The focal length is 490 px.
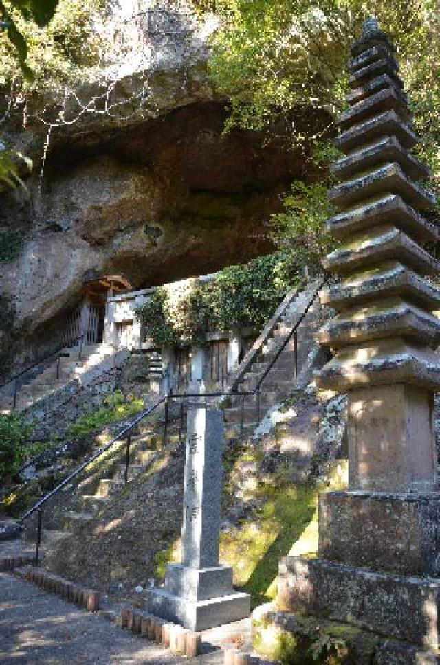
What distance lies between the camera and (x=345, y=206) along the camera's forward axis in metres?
4.98

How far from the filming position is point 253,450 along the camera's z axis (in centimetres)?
778

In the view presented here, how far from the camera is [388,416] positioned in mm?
4059

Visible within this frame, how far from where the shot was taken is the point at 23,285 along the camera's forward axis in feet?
65.4

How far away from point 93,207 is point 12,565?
53.8 ft

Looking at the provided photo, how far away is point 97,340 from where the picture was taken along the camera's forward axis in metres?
23.1

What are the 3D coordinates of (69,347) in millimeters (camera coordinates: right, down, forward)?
(-6669, 656, 21891)

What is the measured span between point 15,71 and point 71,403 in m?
11.0

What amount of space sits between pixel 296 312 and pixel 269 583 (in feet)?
27.4

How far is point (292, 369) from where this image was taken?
37.4 feet

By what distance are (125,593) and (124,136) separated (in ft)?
60.1

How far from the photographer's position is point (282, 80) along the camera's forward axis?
12438 millimetres

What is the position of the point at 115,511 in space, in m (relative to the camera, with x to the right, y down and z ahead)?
(-1.63, 2.79, 7.67)

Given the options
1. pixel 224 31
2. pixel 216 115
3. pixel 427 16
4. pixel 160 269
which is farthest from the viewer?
pixel 160 269

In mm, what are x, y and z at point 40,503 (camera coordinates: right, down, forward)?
(-2774, 2657, 7637)

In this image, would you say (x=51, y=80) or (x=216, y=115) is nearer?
(x=51, y=80)

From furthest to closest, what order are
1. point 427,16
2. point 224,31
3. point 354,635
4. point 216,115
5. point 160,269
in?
point 160,269, point 216,115, point 224,31, point 427,16, point 354,635

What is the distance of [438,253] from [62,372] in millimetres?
13718

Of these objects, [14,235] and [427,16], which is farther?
[14,235]

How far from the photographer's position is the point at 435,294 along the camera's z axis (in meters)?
4.50

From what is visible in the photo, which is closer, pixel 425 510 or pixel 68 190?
pixel 425 510

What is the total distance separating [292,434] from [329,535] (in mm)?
3430

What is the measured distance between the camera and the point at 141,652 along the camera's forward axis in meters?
4.69
